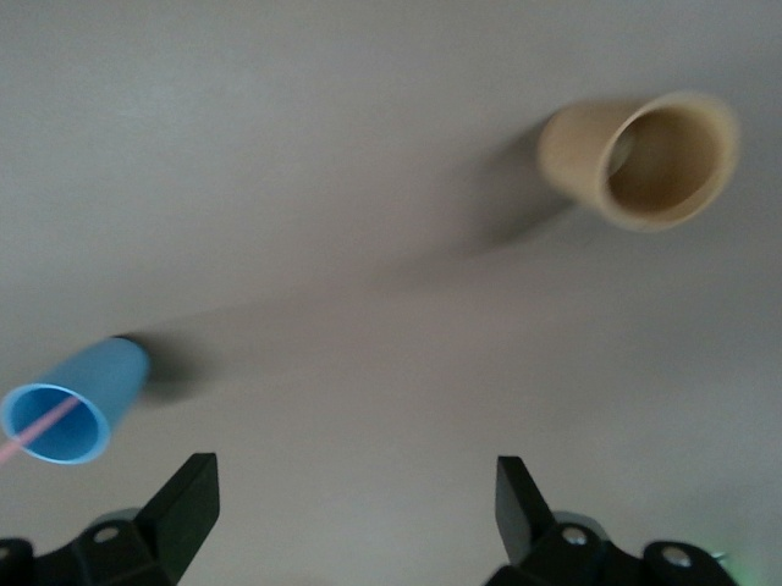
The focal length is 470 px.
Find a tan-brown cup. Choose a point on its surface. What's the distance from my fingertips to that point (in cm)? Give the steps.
Where the fingertips would meet: at (362, 466), depth ≈ 16.4 cm
Tan-brown cup: at (648, 164), depth ≈ 36.4 cm
Forward = object depth − fingertip depth = 36.4 − 16.4 = 20.0 cm
Right of the fingertips ≈ 20.8 cm
Down from the fingertips ≈ -16.1 cm
Distance = √(forward² + right² + down²) = √(20.0² + 20.8² + (-16.1)²) = 33.0 cm
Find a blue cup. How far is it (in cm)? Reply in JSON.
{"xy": [106, 372], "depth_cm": 40.5}
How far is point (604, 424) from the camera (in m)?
0.519
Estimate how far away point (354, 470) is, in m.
0.539
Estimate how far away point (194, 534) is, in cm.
13.2
